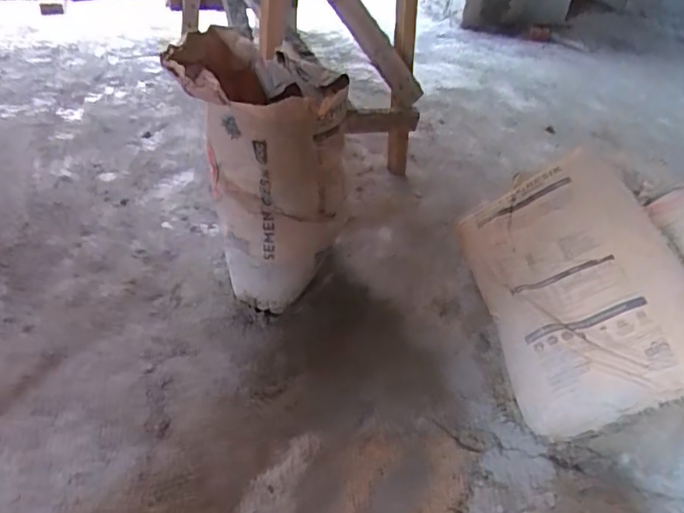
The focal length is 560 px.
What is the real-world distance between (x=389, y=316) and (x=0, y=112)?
4.903ft

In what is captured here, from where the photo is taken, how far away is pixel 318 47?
2532mm

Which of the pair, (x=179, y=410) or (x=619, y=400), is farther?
(x=179, y=410)

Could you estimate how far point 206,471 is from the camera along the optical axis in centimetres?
100.4

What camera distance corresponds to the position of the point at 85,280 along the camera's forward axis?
1.368 meters

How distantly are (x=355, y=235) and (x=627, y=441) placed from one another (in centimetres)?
82.8

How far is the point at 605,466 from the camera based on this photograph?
3.279 ft

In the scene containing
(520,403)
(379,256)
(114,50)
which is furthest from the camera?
(114,50)

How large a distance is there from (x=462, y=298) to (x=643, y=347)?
0.458 metres

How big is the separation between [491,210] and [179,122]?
3.686ft

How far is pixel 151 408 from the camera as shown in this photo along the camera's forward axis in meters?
1.095

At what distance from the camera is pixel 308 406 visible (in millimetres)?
1122

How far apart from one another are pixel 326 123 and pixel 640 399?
2.447ft

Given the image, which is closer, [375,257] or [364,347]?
[364,347]

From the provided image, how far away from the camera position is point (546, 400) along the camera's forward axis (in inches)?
41.26

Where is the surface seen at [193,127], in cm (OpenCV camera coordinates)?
(-50.7, -44.1, 192.1)

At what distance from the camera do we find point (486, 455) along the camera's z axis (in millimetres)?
1056

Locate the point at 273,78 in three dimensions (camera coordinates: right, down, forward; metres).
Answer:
(-0.131, -0.345, 1.090)

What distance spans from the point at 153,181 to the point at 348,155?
0.667m

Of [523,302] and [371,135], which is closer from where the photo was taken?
[523,302]

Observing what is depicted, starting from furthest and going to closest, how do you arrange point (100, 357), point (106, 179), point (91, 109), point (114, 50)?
1. point (114, 50)
2. point (91, 109)
3. point (106, 179)
4. point (100, 357)

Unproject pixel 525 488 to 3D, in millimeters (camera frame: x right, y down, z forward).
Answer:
(313, 396, 963)

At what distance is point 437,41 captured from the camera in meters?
2.629
